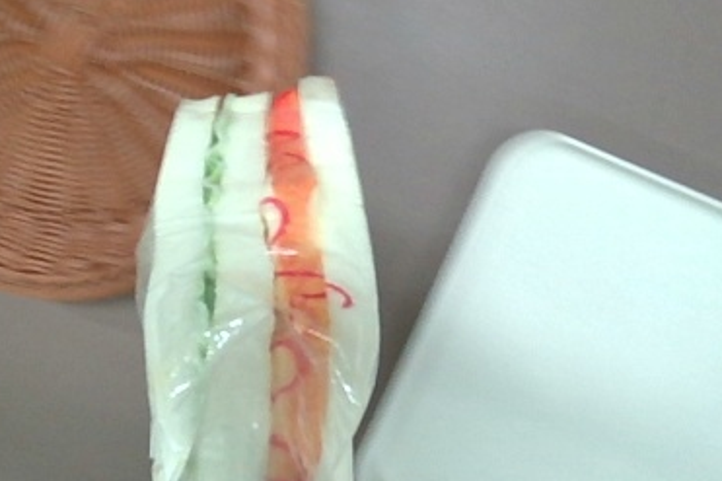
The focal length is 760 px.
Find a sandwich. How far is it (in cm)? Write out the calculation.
Position in the image: (259, 306)
Endpoints: (151, 405), (373, 390)
Size in pixels = sqrt((373 - 151)^2 + (405 - 390)^2) = 223 px
Real size ≈ 4.9 cm
Distance from the camera = focal length * real size / size in pixels = 760 * 4.9 / 223 = 16.7 cm
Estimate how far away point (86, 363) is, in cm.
50.5
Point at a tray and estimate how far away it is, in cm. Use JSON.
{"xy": [678, 402], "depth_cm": 46.8}
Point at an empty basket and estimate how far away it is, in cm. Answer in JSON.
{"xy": [16, 14], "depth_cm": 45.9}
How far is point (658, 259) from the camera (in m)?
0.456
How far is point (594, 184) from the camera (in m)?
0.452
